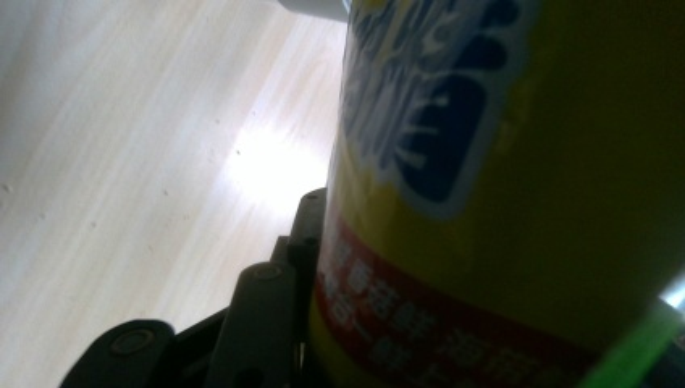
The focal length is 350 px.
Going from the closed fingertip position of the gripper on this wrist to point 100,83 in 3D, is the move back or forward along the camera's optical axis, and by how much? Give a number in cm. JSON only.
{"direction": "forward", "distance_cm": 5.7}

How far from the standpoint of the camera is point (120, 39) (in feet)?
0.558

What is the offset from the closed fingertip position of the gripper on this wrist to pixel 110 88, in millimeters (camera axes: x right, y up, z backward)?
(-125, 59, -63)

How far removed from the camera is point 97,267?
8.21 inches

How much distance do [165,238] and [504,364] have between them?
0.251 meters

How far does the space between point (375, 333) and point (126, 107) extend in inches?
7.43

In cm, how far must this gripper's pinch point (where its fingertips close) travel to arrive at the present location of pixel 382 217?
5.4

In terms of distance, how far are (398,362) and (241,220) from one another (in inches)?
11.89

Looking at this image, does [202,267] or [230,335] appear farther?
[202,267]

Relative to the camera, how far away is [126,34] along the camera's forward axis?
172 millimetres

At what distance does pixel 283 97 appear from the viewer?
325 mm

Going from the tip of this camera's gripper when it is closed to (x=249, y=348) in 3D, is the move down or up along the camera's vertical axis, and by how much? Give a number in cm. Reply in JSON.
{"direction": "down", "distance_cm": 2.1}

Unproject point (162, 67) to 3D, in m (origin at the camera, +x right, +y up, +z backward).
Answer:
(-0.101, 0.071, -0.197)

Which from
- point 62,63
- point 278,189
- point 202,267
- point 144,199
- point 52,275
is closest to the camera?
point 62,63

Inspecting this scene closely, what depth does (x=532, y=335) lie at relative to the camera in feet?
0.171

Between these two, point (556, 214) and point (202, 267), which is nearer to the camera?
point (556, 214)

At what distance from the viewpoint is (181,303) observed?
11.91 inches

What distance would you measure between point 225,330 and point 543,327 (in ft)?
0.177

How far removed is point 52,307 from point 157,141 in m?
0.108

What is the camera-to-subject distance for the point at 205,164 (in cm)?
26.2

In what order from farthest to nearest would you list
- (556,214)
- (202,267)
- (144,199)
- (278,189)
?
(278,189) → (202,267) → (144,199) → (556,214)

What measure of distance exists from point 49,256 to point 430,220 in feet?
0.686

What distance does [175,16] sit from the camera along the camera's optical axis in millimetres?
192

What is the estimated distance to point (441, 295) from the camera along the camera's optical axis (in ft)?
0.178

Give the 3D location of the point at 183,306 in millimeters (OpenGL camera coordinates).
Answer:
(-139, -99, -306)

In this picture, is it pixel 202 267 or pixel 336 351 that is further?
pixel 202 267

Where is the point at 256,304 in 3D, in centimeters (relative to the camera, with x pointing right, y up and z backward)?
(-1.8, -2.3, -7.3)
